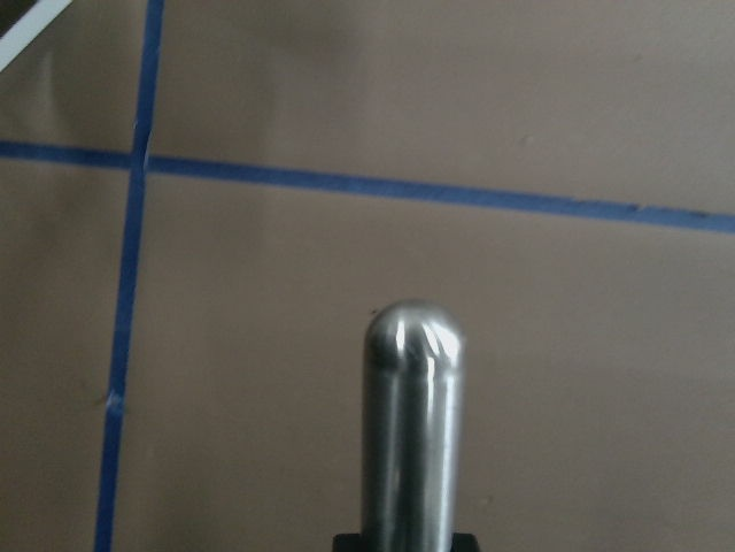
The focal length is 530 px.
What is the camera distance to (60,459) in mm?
300

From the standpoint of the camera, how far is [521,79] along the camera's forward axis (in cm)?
28.7

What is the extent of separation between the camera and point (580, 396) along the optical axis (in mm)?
283

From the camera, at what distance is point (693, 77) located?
0.28m

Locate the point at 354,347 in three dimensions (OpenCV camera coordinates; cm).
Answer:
(-0.7, 3.7, 28.9)

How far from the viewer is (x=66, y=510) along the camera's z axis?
0.981 feet

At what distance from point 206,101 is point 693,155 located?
26.4cm

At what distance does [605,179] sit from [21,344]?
0.34 m

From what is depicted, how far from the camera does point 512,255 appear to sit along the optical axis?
286 mm

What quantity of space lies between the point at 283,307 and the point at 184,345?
0.06 metres

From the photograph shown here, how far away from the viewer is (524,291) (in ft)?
0.94

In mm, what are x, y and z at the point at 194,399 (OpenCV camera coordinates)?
(-96, 66, 294)

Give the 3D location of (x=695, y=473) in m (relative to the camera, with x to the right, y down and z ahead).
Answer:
(0.172, 0.102, 0.279)

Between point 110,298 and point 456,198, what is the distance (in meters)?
0.20

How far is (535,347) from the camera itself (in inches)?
11.20

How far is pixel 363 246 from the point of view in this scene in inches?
11.43

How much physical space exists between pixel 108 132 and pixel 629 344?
307mm

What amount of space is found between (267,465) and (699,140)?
0.29m
